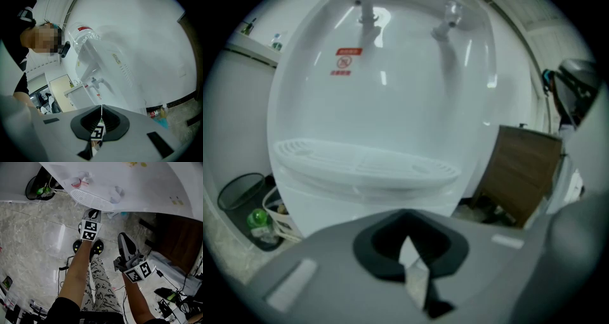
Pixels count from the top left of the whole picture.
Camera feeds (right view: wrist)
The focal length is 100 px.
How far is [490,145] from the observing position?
547 mm

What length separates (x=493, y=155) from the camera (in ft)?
1.85

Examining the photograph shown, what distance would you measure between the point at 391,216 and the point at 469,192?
78.3 centimetres

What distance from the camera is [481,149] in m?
0.54

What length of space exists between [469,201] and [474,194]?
7.9 centimetres

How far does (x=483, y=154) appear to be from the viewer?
0.56m

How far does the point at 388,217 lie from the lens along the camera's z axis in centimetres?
8.4

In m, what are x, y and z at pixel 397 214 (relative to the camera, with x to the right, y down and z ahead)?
(-0.011, 0.055, 0.092)

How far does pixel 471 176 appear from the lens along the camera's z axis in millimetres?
593

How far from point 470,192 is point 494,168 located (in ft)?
0.84

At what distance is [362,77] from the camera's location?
92 mm

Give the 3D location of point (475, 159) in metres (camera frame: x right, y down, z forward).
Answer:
(0.455, -0.018, 0.556)

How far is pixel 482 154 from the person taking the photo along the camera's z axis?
1.833ft

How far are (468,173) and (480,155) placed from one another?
15.2 cm

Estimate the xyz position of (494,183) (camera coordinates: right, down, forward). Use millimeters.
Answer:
(641, 162, 547)

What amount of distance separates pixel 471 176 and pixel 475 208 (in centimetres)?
33.6

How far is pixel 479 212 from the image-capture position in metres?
0.65
